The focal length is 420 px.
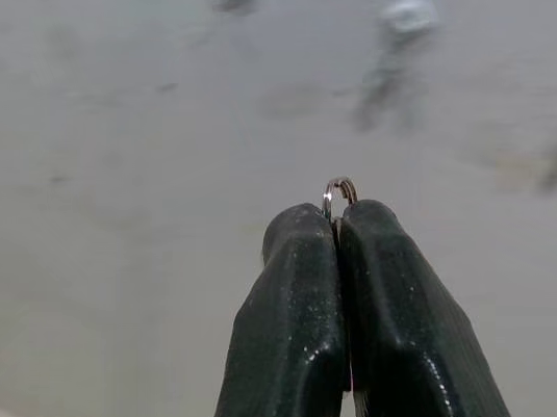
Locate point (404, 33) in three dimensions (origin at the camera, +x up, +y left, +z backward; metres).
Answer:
(0.194, -0.139, -0.457)

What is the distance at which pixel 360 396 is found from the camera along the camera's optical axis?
6.4 cm

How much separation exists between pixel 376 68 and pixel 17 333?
84.6cm

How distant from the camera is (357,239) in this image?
7.4cm

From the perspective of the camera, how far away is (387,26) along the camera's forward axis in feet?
1.511

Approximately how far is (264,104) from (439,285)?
49.8cm

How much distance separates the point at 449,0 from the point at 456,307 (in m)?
0.466

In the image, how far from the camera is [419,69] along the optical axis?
465 millimetres

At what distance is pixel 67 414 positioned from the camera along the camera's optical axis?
2.886 ft

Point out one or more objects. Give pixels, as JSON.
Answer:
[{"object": "metal key ring", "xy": [345, 188]}]

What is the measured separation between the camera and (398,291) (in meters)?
0.063

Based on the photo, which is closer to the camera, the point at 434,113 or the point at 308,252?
the point at 308,252

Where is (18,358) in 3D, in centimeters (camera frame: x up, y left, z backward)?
(-30.0, 52.2, -88.0)

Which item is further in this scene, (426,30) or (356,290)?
(426,30)

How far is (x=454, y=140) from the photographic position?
47.8 cm

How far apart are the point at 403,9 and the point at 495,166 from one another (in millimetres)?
204

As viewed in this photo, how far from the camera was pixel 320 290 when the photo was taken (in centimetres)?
6.4

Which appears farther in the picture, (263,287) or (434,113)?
(434,113)
